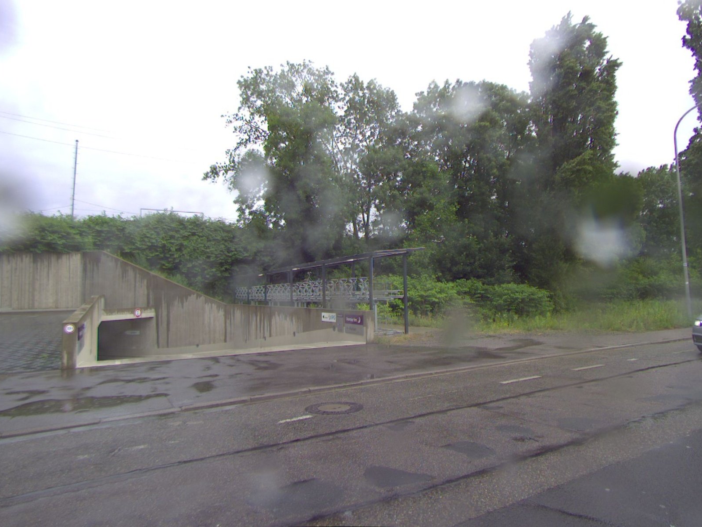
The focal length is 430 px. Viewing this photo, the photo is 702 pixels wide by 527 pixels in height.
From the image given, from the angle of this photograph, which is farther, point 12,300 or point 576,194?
point 576,194

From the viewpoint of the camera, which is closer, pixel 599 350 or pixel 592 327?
pixel 599 350

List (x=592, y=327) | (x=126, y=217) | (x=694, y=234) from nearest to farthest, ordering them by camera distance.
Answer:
1. (x=592, y=327)
2. (x=694, y=234)
3. (x=126, y=217)

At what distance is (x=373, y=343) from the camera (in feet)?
44.5

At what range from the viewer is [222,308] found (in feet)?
95.1

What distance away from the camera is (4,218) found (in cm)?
3155

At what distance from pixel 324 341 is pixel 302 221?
20.4 metres

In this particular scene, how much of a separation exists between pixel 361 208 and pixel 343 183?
2.81 m

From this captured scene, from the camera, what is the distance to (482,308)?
3315 centimetres

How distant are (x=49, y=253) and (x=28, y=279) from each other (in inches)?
89.1

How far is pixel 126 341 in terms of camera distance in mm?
31212

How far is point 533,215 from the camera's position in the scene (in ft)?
137

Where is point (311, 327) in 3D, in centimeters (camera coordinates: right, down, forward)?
(-159, 246, 1716)

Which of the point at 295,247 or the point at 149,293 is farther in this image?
the point at 295,247

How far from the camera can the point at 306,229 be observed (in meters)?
32.8

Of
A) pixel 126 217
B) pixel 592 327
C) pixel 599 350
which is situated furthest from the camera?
pixel 126 217

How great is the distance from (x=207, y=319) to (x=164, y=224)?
12.2 m

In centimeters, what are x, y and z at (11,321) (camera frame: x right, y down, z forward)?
(-2436, 396, 3055)

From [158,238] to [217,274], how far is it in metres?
5.61

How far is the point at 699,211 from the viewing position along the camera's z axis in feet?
94.4

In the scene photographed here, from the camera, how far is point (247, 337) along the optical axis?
25.6 meters

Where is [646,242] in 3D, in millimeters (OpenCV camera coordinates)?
(47977, -3255, 70908)

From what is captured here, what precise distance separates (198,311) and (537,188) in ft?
116
